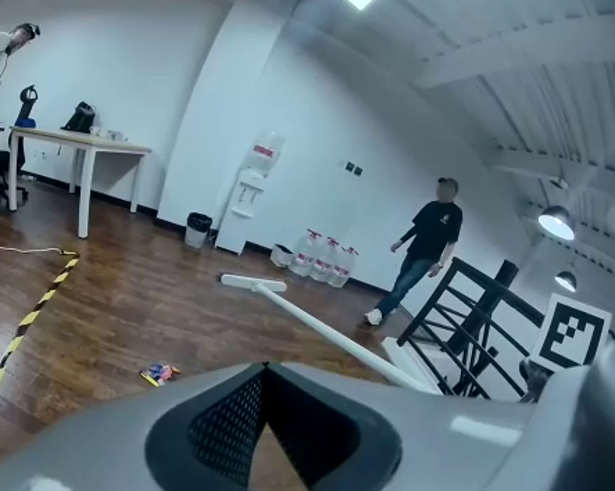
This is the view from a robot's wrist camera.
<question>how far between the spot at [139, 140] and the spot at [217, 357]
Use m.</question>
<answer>2.32</answer>
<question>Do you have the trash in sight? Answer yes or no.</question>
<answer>Yes</answer>
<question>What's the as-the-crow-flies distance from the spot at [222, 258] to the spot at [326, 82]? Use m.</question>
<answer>2.28</answer>
